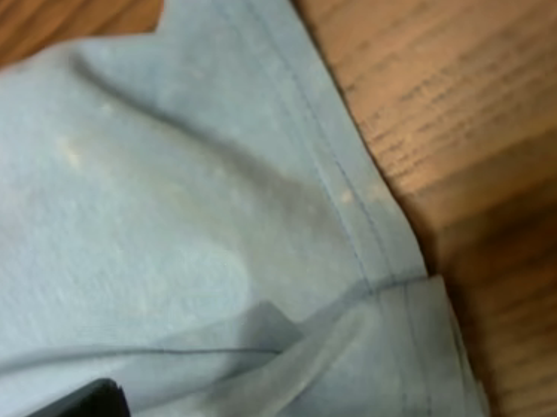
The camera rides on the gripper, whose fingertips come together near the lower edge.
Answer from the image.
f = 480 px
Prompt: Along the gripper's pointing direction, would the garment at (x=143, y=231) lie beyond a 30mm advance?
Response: Yes

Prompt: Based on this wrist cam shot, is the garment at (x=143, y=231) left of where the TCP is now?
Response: Yes

